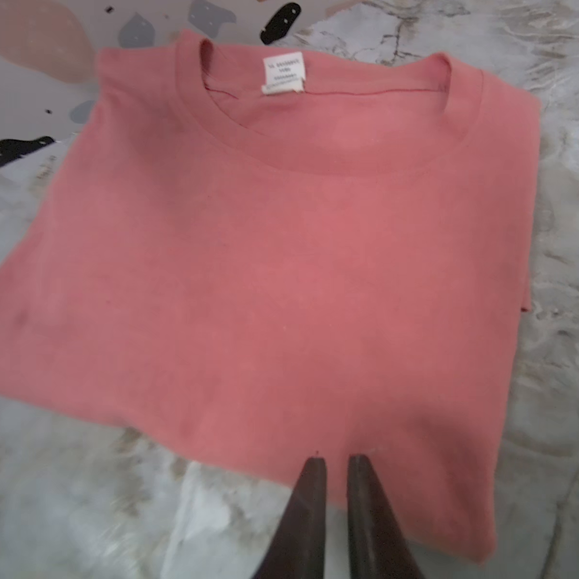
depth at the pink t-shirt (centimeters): 16
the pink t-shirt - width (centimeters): 26
